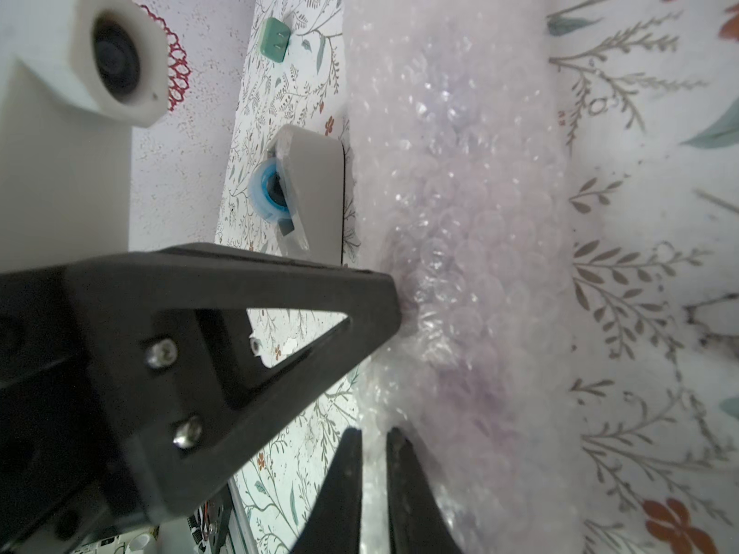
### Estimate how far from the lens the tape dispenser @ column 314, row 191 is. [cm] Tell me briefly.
The camera is separated from the tape dispenser @ column 314, row 191 by 23.3 cm.

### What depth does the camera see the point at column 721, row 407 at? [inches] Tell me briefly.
The distance from the camera to the point at column 721, row 407 is 3.3 in.

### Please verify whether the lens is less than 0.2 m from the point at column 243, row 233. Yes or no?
no

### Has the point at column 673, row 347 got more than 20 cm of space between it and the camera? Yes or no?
no

